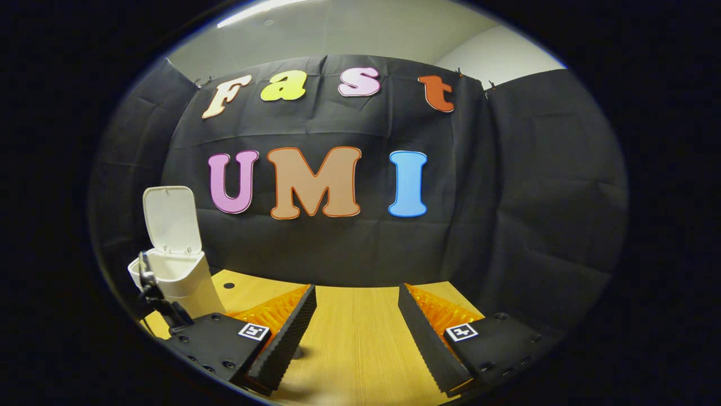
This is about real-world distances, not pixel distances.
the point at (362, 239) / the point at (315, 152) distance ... 44 cm
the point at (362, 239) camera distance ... 74 cm
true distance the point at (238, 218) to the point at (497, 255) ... 127 cm
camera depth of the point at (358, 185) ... 71 cm
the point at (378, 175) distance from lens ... 71 cm
